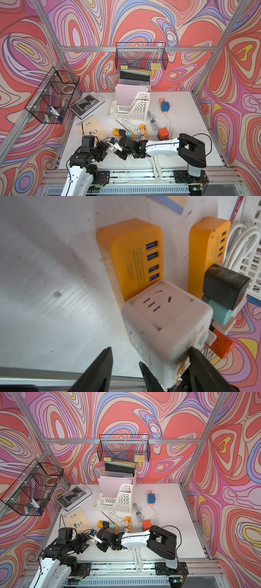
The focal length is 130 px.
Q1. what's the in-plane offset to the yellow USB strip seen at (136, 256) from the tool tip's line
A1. left 11mm; up 61mm

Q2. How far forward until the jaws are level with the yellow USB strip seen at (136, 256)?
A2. approximately 40mm

